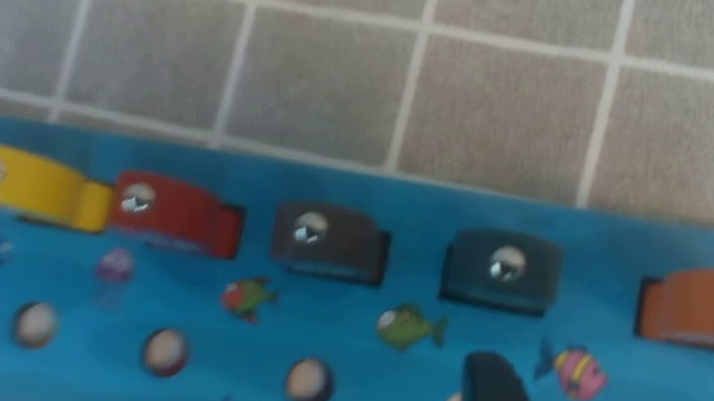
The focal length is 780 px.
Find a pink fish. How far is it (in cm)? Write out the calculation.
Position in the image: (581, 375)
Opposite edges: (562, 386), (583, 347)
Size in the image = sqrt((583 - 562)**2 + (386 - 347)**2) = 44 px
True size ~ 1.0 cm
Distance = focal length * true size / size in the image = 780 * 1.0 / 44 = 17.7 cm
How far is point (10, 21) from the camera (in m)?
0.229
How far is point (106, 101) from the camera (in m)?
0.220
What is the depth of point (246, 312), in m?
0.196
